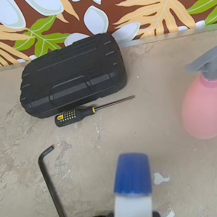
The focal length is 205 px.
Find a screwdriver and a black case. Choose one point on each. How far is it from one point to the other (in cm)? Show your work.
Screwdriver: pixel (89, 111), depth ≈ 47.4 cm
Black case: pixel (74, 74), depth ≈ 45.7 cm
Offset across the image ≈ 8.3 cm
Depth offset = 47.4 − 45.7 = 1.7 cm
Straight-line distance = √(offset across the image² + depth offset²) = √(8.3² + 1.7²) = 8.5 cm
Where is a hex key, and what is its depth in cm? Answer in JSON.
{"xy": [55, 195], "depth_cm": 41.9}
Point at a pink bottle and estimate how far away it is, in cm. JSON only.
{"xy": [205, 109], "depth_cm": 32.4}
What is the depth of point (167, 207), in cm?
36.5
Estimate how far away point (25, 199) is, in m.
0.433
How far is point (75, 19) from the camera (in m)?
0.530
